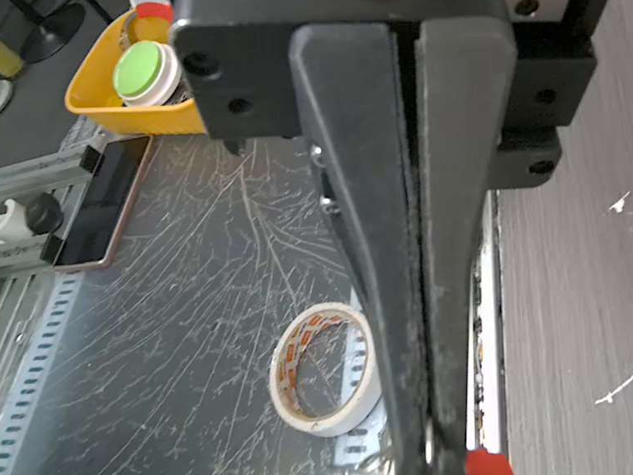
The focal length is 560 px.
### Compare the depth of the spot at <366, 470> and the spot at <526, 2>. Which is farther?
The spot at <366, 470>.

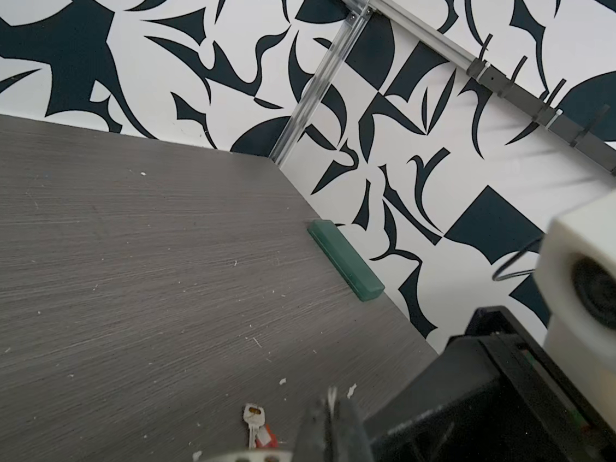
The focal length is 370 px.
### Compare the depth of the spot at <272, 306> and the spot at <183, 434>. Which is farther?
The spot at <272, 306>.

